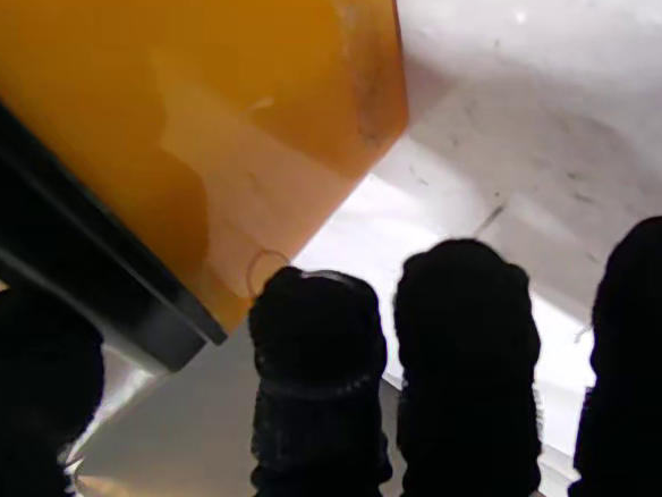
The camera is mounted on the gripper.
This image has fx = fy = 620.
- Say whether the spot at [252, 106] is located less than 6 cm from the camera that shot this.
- No.
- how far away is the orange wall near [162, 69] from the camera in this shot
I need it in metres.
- 0.084 m.
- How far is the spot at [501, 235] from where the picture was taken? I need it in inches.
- 5.8 in.
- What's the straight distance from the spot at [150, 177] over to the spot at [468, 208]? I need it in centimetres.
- 8.2 cm.
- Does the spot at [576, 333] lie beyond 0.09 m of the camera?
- Yes.
